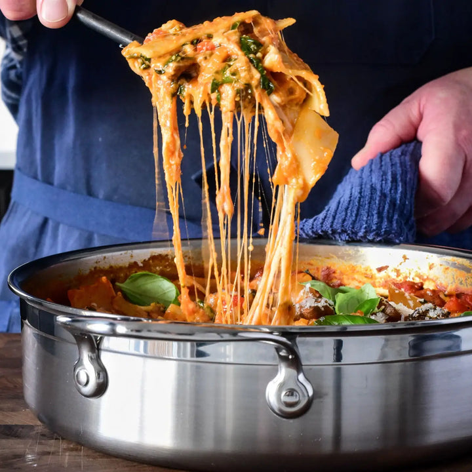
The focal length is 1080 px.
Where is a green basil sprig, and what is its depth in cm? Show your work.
Pixel: (348, 297)
Opposite edges: (303, 284), (377, 304)
Size in pixels = √((377 - 303)² + (304 - 284)²) = 77 px
Actual size ≈ 5.5 cm
Distance from the camera = focal length × actual size / size in pixels = 1080 × 5.5 / 77 = 77.1 cm
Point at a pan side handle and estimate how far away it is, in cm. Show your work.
Pixel: (95, 374)
Opposite edges: (58, 323), (309, 382)
Size in pixels = √((309 - 58)² + (382 - 323)²) = 258 px
Actual size ≈ 13.5 cm
Distance from the camera = focal length × actual size / size in pixels = 1080 × 13.5 / 258 = 56.5 cm
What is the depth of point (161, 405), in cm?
57.9
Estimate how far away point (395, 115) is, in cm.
89.4
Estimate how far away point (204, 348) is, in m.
0.568
